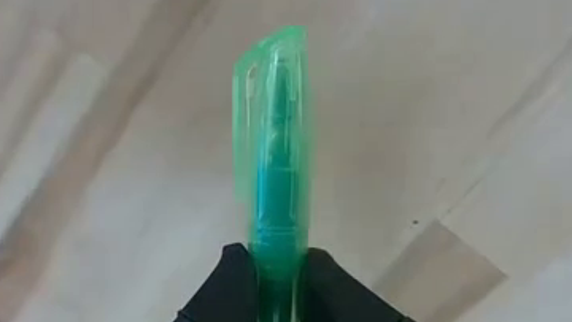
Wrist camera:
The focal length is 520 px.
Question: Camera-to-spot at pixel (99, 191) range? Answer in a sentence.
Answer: The distance from the camera to the spot at pixel (99, 191) is 0.133 meters.

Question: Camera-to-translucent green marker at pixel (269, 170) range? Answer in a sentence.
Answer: The distance from the camera to the translucent green marker at pixel (269, 170) is 0.097 meters.

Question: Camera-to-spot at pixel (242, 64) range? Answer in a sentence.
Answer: The distance from the camera to the spot at pixel (242, 64) is 0.127 meters.

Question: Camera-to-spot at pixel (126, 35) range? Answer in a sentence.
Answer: The distance from the camera to the spot at pixel (126, 35) is 0.122 meters.

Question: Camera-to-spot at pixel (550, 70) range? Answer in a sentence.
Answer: The distance from the camera to the spot at pixel (550, 70) is 0.137 meters.

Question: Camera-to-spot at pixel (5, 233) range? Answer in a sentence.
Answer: The distance from the camera to the spot at pixel (5, 233) is 0.134 meters.

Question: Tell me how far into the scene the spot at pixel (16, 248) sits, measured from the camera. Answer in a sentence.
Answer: In camera coordinates, the spot at pixel (16, 248) has a depth of 0.136 meters.

